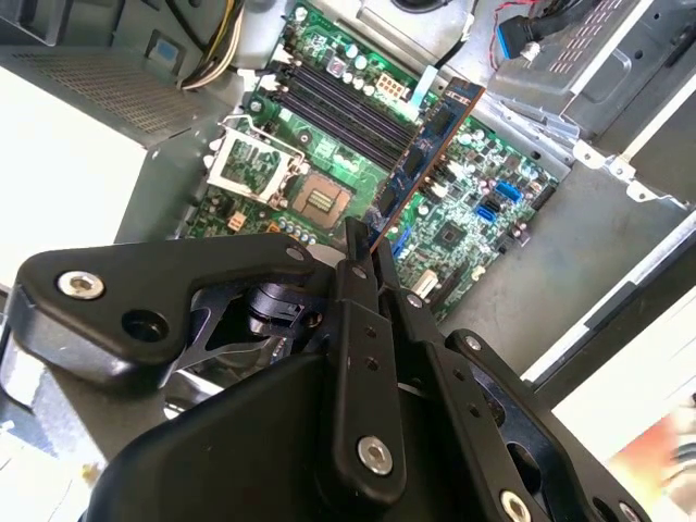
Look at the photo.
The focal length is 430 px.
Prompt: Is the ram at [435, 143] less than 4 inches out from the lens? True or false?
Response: false

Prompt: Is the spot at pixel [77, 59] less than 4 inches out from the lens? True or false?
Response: false

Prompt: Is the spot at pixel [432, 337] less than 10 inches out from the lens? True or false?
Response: true

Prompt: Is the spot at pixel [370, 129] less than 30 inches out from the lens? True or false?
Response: true

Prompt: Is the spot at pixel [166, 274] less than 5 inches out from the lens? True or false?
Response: true

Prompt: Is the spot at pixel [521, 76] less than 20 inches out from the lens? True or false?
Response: true

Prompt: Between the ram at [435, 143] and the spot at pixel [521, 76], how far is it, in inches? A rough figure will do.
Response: 7 inches

